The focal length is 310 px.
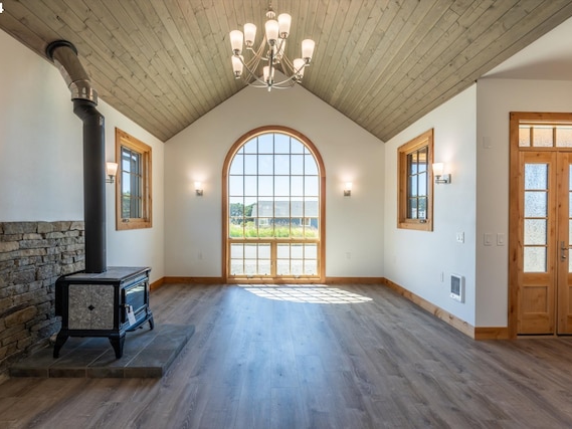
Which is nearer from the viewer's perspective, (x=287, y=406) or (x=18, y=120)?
(x=287, y=406)

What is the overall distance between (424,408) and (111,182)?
4249mm

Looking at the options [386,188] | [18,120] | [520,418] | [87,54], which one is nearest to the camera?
[520,418]

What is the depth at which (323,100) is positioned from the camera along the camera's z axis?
6.15m

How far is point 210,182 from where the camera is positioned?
609 cm

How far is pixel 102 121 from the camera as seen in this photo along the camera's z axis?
3077mm

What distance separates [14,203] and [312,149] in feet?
15.4

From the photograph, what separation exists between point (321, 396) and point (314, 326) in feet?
4.84

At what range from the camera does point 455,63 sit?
11.0 ft

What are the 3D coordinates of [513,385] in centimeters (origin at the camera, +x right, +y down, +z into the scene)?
(180, 136, 253)

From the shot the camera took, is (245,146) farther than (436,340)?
Yes

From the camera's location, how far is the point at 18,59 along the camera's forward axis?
8.75ft

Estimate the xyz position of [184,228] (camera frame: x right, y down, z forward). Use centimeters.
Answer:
(-198, 27, 607)

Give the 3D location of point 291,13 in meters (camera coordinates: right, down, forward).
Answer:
(0.06, -2.62, 4.09)

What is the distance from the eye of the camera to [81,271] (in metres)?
2.95

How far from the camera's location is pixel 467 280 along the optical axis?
3592 millimetres

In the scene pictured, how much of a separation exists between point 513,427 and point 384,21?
3669 millimetres

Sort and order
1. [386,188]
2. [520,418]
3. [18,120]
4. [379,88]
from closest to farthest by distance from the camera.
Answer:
[520,418], [18,120], [379,88], [386,188]

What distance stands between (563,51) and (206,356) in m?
4.34

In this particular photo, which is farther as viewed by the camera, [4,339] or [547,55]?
[547,55]

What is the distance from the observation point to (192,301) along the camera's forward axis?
478cm

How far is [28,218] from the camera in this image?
2734mm

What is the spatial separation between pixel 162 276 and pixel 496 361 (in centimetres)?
527
